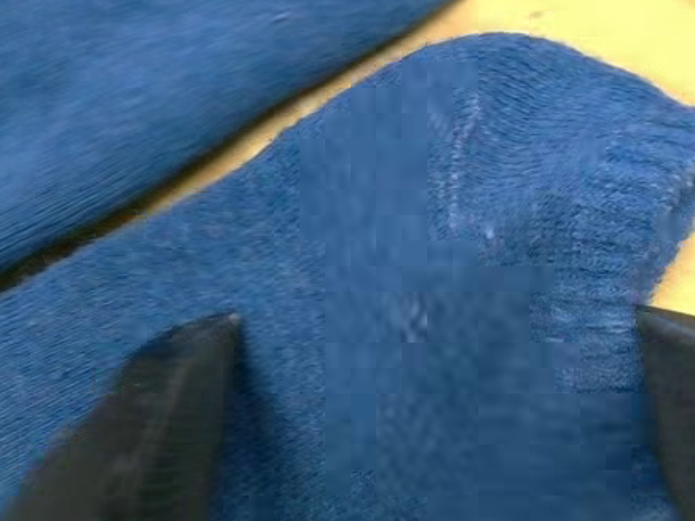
| the surface at x=439, y=263 z-depth | 9.7 centimeters. |
| 3D dist the surface at x=15, y=19 to the surface at x=243, y=142 | 5.2 centimeters. |
| distance camera to the surface at x=267, y=389 | 10.1 centimeters. |
| viewer distance to the surface at x=553, y=387 | 9.1 centimeters. |
| the surface at x=310, y=300 depth | 10.5 centimeters. |
| distance camera to the surface at x=243, y=142 | 12.4 centimeters. |
| the surface at x=553, y=387 to the surface at x=332, y=187 dist | 5.0 centimeters. |
